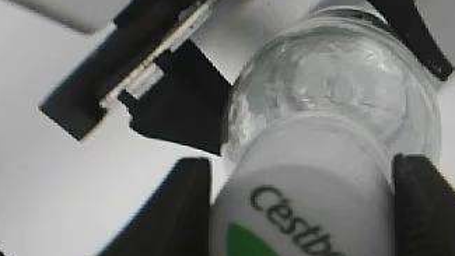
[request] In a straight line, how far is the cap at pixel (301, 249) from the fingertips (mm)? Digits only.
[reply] 15
